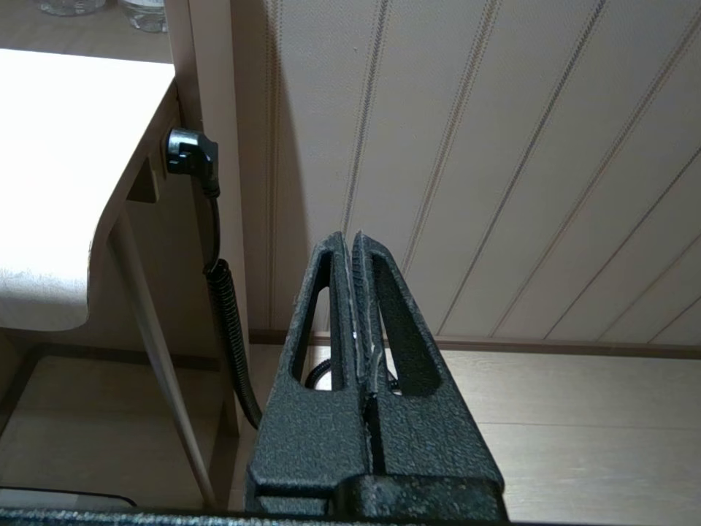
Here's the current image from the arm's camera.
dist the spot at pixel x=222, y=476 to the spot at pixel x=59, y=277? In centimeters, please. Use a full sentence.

distance from the spot at pixel x=222, y=476 to the spot at pixel x=59, y=277 is roughly 74 centimetres

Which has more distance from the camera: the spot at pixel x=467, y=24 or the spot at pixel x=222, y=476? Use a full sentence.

Between the spot at pixel x=222, y=476 and the spot at pixel x=467, y=24, the more distant from the lens is the spot at pixel x=222, y=476.

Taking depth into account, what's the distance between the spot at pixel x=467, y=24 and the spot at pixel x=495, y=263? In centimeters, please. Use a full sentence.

Taking depth into account, the spot at pixel x=467, y=24 and the spot at pixel x=495, y=263 are 49 centimetres apart.

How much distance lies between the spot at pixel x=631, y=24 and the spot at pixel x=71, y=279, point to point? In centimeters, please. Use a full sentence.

Measured in 3D, the distance from the spot at pixel x=631, y=24 to the spot at pixel x=71, y=279 is 65 centimetres.

